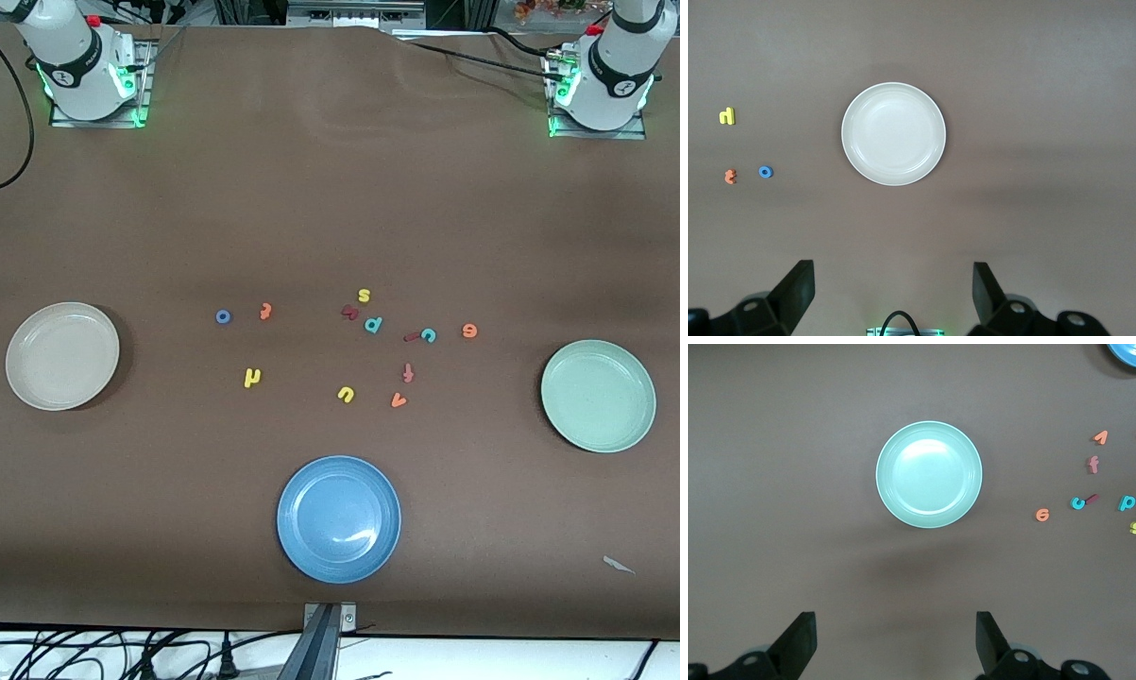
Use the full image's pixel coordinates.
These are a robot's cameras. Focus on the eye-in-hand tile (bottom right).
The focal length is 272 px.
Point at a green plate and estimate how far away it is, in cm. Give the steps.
Location: (929, 474)
Edges: (875, 474), (982, 474)
Span in pixels = 982 - 875 = 107 px
Real span ≈ 19.7 cm
Distance from the camera = focal length × real span / span in pixels = 272 × 19.7 / 107 = 50.1 cm
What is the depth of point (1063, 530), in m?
0.550
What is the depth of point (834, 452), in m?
0.514
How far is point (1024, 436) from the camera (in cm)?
51.4
